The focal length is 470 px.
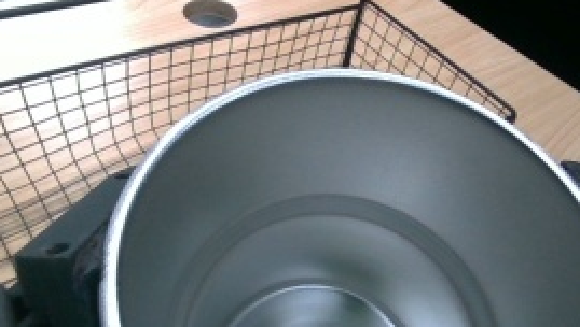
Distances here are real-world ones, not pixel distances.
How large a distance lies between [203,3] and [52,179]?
9.70 inches

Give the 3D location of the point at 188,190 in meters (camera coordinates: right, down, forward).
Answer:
(-0.017, 0.005, 0.082)

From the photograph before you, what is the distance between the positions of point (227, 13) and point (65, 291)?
1.432 feet

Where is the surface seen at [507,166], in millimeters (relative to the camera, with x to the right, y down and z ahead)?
(39, 1, 80)

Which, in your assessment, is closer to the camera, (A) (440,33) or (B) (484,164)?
(B) (484,164)

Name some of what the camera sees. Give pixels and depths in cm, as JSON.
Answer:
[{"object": "steel cup", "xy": [363, 282], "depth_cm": 11.3}]

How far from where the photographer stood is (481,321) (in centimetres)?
8.9

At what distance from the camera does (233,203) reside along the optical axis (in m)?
0.09

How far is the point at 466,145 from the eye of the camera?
0.273 ft

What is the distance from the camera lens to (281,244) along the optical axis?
0.346ft

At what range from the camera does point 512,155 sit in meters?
0.08

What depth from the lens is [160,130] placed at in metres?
0.34

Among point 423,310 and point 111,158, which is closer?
point 423,310

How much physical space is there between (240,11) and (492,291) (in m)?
0.42

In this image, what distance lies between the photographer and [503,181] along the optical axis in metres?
0.08

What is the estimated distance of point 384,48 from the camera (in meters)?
0.44

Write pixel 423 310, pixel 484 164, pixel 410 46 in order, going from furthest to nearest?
pixel 410 46 → pixel 423 310 → pixel 484 164
